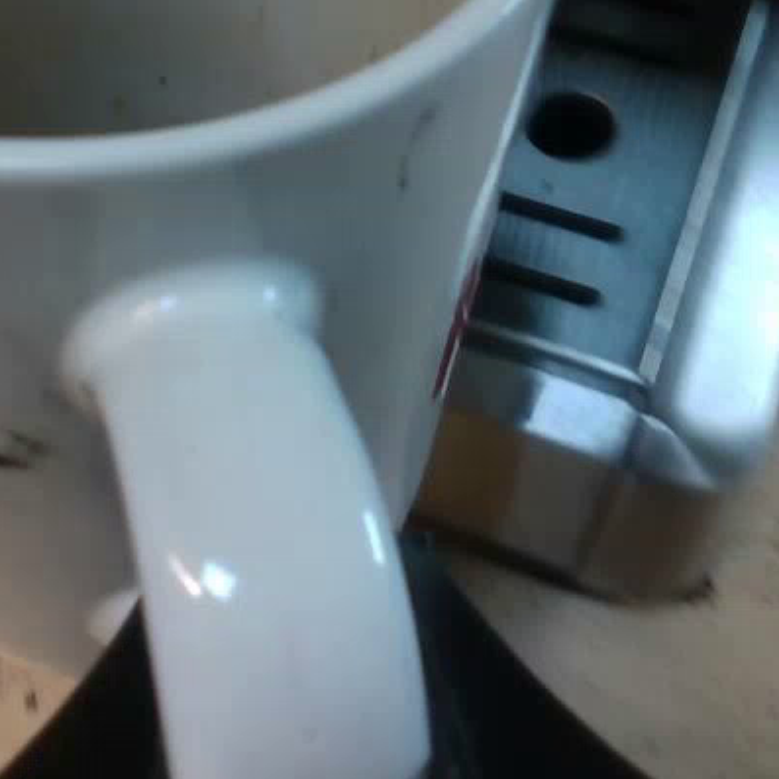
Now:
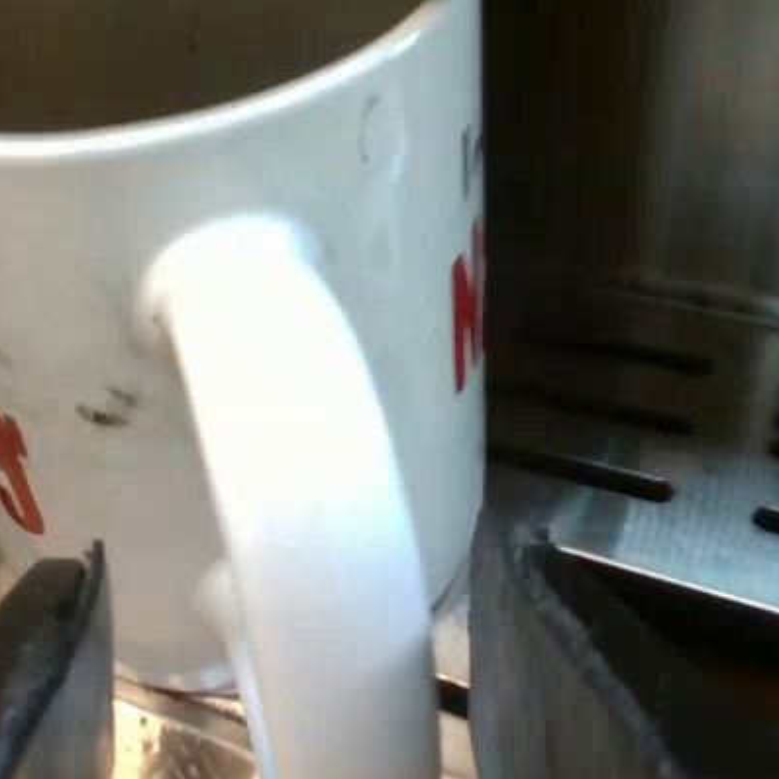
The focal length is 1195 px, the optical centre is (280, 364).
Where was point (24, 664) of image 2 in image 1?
on the gripper
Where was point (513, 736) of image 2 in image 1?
on the gripper
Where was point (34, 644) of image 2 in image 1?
on the gripper
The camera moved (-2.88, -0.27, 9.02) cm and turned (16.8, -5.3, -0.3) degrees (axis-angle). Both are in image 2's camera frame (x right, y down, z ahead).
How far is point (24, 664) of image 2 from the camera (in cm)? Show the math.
Match in image 1: it moves with the camera, so can't triangulate
Depth by eye ≈ 9.5 cm
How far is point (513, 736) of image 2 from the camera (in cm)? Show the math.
Match in image 1: it moves with the camera, so can't triangulate
Depth by eye ≈ 11.2 cm
